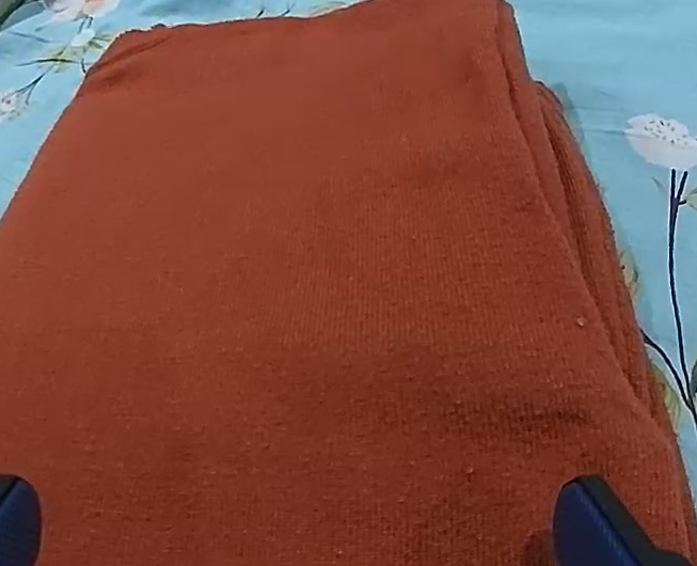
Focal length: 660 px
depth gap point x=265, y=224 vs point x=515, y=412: 2 inches
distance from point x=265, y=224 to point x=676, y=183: 6 inches
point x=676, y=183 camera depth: 8 inches
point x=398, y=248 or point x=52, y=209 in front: Point x=398, y=248
